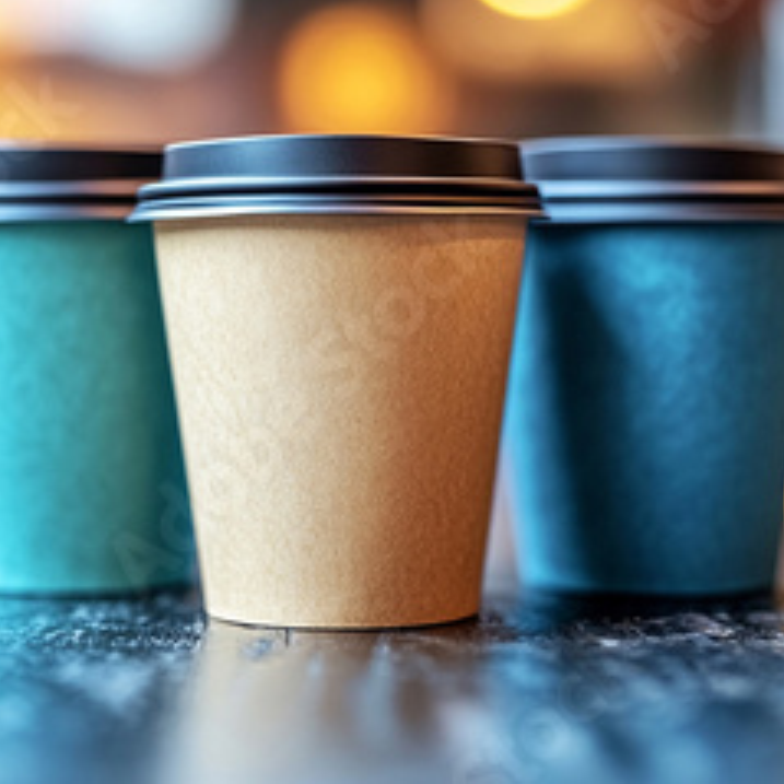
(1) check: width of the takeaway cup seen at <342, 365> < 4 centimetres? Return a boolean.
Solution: false
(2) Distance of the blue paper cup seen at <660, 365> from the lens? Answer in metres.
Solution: It's 0.619 metres away.
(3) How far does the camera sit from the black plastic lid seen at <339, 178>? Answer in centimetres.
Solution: Estimated at 56.3 centimetres.
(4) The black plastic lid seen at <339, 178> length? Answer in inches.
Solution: About 3.2 inches.
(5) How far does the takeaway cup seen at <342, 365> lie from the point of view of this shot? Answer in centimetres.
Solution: 57.0 centimetres.
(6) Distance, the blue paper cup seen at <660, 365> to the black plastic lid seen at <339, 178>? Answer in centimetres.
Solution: About 10.3 centimetres.
